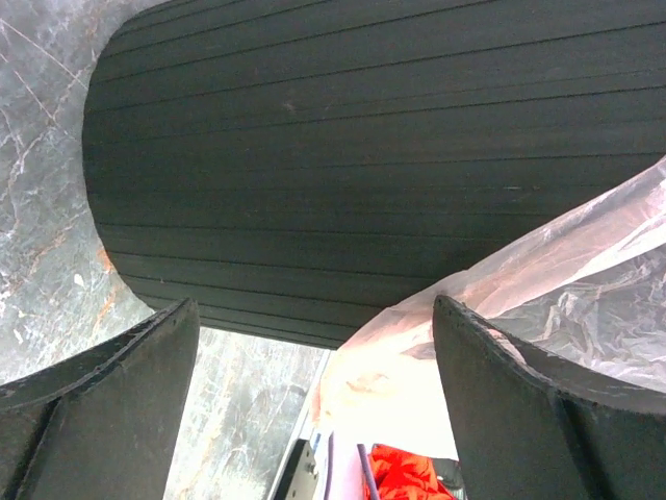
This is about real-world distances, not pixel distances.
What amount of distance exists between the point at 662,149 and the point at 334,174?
87mm

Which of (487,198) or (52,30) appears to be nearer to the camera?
(487,198)

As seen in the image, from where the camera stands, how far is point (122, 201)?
0.184 m

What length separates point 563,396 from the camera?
7.2cm

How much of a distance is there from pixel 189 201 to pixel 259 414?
0.786 ft

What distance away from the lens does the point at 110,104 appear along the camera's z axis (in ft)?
0.596

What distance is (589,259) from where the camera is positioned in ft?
0.386

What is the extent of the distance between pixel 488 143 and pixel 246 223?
0.084 metres

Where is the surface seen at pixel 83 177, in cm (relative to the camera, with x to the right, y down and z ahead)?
(-10.8, -3.1, 19.1)

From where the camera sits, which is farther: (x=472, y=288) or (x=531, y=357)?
(x=472, y=288)

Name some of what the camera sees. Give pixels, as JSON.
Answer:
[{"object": "pink film", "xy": [662, 260]}]

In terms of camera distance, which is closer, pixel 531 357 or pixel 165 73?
pixel 531 357

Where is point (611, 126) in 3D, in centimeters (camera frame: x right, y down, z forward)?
(7.1, -3.2, 11.6)

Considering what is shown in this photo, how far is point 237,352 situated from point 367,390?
0.186m

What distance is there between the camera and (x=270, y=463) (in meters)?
0.378

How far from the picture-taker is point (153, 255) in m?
0.189

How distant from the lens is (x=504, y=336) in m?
0.106

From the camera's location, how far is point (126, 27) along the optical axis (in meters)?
0.199
